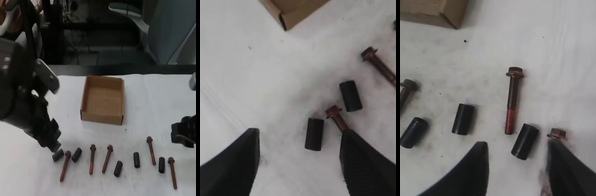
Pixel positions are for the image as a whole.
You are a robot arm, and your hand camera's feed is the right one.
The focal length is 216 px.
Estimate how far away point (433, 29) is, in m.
0.286
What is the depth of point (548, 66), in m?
0.239
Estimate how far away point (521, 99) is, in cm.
24.0
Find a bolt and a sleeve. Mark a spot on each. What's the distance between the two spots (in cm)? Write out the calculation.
Bolt: at (513, 99), depth ≈ 23.4 cm
Sleeve: at (525, 140), depth ≈ 21.7 cm
Difference in the image plane ≈ 4.2 cm
Depth difference = 23.4 - 21.7 = 1.7 cm
Total distance = √(difference in the image plane² + depth difference²) = √(4.2² + 1.7²) = 4.5 cm
